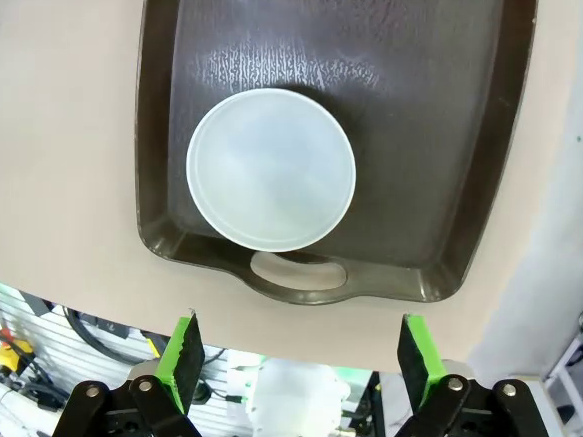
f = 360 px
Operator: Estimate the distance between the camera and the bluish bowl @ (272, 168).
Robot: 0.286 meters
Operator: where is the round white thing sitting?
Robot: on the brown tray
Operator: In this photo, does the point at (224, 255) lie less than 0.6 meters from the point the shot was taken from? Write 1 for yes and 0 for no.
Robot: 1
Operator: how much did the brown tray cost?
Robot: can't tell the tray's price from a photo.
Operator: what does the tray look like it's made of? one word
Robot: plastic
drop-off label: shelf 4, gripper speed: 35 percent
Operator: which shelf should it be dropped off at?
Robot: shelf 4
